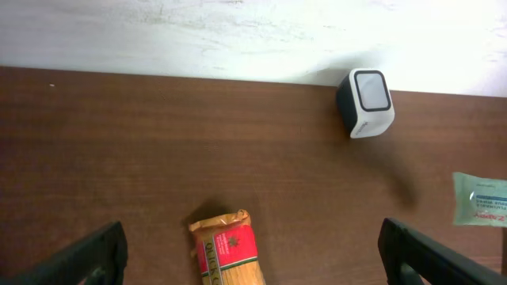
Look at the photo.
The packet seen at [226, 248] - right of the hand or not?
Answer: no
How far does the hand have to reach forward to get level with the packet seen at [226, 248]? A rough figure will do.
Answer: Around 17 centimetres forward.
